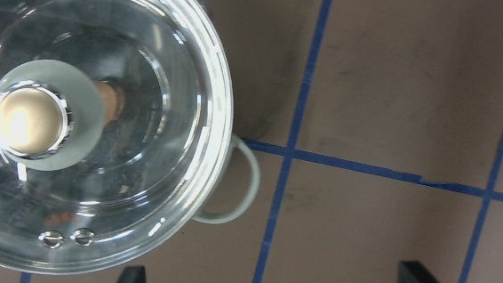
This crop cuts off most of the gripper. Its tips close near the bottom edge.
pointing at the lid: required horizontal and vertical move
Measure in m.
left by 0.095 m, then up by 0.069 m

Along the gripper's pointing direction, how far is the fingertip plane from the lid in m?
approx. 0.081 m

